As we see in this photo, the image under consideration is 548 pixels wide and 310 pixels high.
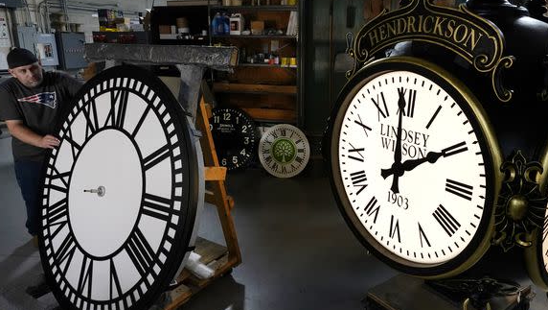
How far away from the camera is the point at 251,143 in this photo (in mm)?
4730

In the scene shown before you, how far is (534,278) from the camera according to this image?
798 mm

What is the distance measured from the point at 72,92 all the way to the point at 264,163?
2209mm

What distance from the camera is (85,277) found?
1586 millimetres

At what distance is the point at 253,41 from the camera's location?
5.18m

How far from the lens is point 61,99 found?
2.79 meters

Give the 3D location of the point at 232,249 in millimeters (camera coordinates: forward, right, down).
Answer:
(2580, -256, 592)

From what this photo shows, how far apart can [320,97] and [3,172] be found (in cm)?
369

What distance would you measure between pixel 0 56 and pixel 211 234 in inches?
207

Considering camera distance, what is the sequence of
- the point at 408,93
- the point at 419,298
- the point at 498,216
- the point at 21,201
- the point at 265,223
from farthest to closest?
the point at 21,201, the point at 265,223, the point at 419,298, the point at 408,93, the point at 498,216

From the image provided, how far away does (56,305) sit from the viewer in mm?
2100

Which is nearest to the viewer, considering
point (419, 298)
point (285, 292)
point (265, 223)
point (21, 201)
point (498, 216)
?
point (498, 216)

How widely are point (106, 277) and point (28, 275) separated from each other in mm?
1009

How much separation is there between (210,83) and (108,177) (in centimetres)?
379

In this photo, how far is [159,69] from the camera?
5.12 m

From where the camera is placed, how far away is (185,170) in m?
1.29

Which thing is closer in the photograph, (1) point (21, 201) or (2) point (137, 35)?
(1) point (21, 201)

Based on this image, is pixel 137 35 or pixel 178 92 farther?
pixel 137 35

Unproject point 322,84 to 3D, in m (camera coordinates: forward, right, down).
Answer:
(4.89, 0.60, -0.85)

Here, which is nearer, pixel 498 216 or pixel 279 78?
pixel 498 216

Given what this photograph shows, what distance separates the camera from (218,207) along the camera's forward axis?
2385 mm

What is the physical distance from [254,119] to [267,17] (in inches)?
50.5

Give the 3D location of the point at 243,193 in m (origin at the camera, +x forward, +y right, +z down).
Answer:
(4.08, -0.29, 0.38)
